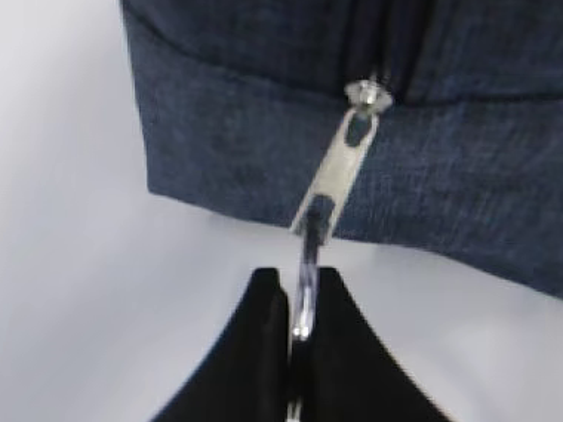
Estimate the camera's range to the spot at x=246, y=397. The distance from the camera to the spot at x=246, y=397 is 8.2 centimetres.
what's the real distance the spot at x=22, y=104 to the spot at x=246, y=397 Going straight from the spot at x=22, y=104 to the spot at x=246, y=397 covers 18.7 centimetres.
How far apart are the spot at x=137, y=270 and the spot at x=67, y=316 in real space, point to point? The spot at x=67, y=316 lies at a distance from the spot at x=137, y=270 of about 2.3 centimetres.
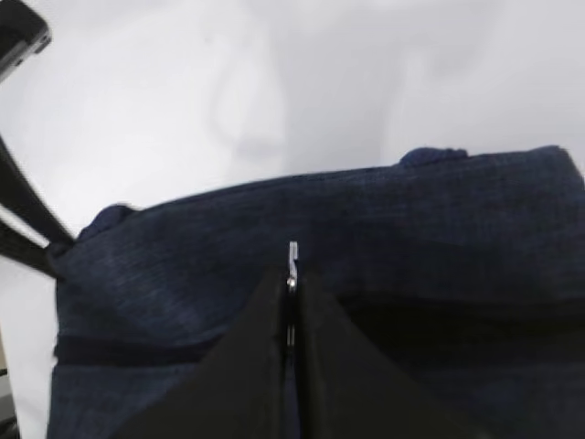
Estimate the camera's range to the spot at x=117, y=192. The distance from the camera to the spot at x=117, y=192 is 39.8 centimetres.
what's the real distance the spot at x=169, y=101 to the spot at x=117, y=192 Going straight from the spot at x=169, y=101 to the spot at x=117, y=192 covers 9.5 centimetres.
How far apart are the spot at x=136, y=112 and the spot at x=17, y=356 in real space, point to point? The spot at x=17, y=356 lies at a distance from the spot at x=136, y=112 of about 23.3 centimetres.
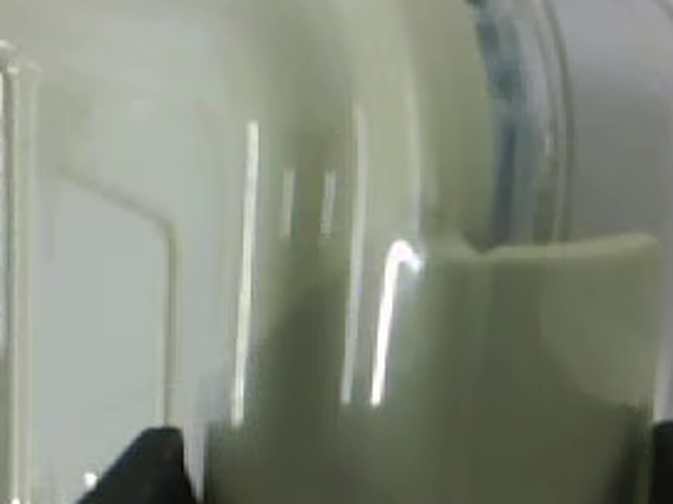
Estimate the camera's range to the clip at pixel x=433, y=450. The distance from the camera to the clip at pixel x=433, y=450 is 9.0 centimetres.
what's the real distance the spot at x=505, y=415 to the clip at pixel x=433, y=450 Going straight from the spot at x=505, y=415 to the clip at pixel x=433, y=450 covers 0.6 centimetres.
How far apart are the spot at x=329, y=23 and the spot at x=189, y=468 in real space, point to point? The spot at x=189, y=468 lies at a distance from the spot at x=329, y=23 of about 4.3 centimetres.
